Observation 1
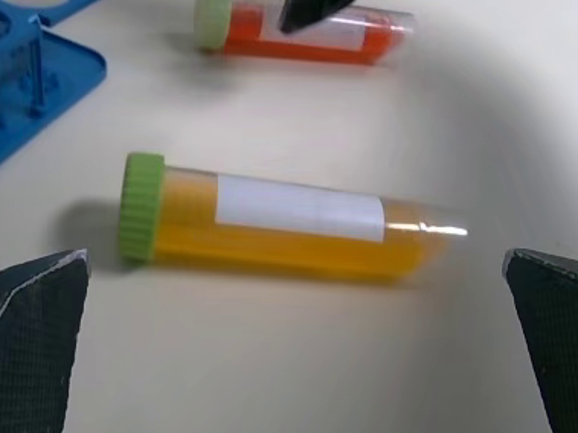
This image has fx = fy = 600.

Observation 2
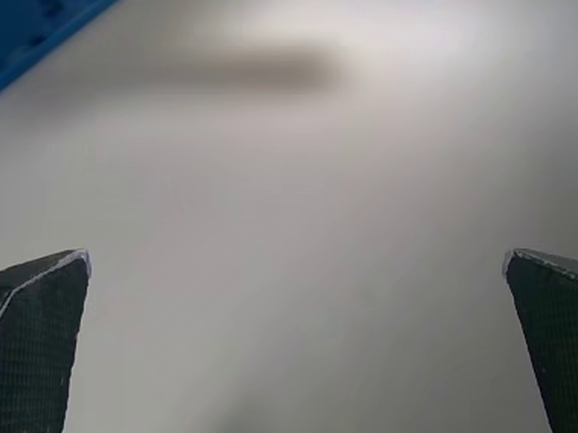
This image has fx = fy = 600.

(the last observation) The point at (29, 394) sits 7 cm from the camera.
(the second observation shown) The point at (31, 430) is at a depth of 7 cm.
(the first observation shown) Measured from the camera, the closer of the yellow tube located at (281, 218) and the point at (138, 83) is the yellow tube located at (281, 218).
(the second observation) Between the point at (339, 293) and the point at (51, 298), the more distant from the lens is the point at (339, 293).
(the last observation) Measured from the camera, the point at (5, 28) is 18 cm away.
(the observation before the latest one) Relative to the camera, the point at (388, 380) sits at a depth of 19 cm.
